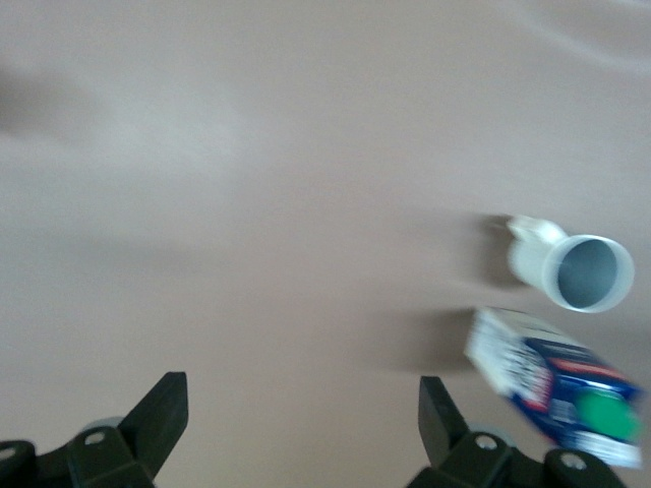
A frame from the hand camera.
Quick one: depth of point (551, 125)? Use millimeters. 478 mm
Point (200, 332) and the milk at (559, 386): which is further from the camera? point (200, 332)
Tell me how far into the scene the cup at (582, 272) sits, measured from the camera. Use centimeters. 47.4 cm
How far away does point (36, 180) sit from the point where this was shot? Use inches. 19.7 in
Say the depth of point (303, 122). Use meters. 0.483 m
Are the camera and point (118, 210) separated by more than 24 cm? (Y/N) Y
